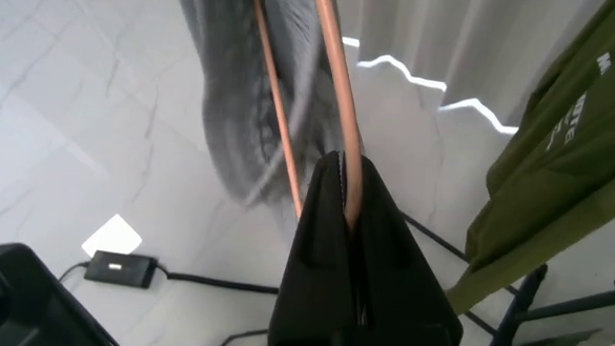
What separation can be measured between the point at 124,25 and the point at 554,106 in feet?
6.389

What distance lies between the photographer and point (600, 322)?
714 millimetres

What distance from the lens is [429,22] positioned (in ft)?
3.893

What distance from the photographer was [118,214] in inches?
48.79

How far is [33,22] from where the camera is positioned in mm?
1814

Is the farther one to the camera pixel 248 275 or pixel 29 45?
pixel 29 45

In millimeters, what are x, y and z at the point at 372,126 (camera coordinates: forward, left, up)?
(1348, -258, 185)

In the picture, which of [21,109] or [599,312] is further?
[21,109]

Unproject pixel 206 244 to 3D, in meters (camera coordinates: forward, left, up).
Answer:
(1.168, 0.345, -0.243)

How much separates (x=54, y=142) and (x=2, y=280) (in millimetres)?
1278

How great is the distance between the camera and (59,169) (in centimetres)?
134.4

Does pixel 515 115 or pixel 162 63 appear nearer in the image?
pixel 515 115

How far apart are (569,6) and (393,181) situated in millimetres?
696

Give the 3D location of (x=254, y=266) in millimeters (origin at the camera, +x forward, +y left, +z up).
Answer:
(1123, 173, -306)

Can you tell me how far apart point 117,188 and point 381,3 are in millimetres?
1213

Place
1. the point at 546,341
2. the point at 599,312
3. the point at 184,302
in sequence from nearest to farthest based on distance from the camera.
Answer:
the point at 599,312, the point at 546,341, the point at 184,302

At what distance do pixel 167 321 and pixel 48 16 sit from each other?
1802 mm

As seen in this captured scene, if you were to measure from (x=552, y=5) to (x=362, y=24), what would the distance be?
665 millimetres

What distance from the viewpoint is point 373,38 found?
1.394m

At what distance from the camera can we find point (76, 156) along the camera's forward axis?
1373 millimetres

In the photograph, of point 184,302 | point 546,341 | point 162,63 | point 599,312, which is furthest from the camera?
point 162,63

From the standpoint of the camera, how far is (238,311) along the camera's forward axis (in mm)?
1051

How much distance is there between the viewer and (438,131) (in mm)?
1315
